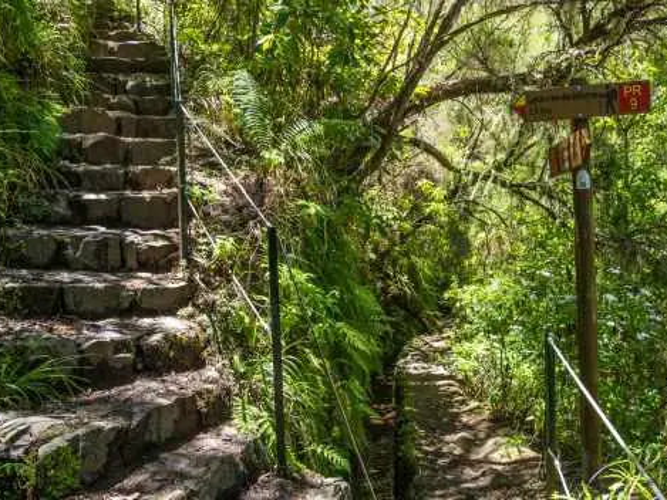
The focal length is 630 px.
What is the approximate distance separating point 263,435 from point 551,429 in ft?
4.44

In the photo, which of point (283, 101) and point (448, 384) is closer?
point (283, 101)

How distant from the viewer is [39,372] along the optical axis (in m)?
2.75

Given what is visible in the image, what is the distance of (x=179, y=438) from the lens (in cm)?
285

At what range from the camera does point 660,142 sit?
468 cm

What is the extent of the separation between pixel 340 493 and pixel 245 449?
0.46 m

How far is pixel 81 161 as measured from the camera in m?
4.56

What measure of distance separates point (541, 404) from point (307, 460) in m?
2.68

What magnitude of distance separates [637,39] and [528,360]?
2.95 m

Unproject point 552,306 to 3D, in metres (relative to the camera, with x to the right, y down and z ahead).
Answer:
(1.65, 0.42, 4.66)

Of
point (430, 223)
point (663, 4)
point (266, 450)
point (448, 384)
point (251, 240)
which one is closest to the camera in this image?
point (266, 450)

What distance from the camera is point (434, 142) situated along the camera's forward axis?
8226 mm

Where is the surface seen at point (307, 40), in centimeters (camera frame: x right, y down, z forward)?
(-20, -167, 502)

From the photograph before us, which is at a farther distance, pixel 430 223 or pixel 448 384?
pixel 430 223

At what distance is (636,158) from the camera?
15.4ft

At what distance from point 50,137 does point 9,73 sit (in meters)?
0.65

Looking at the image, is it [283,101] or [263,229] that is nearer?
[263,229]

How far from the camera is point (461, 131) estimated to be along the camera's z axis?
7.71m

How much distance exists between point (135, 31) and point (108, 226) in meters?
3.13

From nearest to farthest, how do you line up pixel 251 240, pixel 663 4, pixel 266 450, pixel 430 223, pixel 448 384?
pixel 266 450
pixel 251 240
pixel 663 4
pixel 448 384
pixel 430 223

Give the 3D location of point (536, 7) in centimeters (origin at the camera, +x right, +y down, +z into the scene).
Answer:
(184, -219, 558)

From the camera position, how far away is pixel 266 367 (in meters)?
3.41

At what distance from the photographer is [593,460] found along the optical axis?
283 centimetres
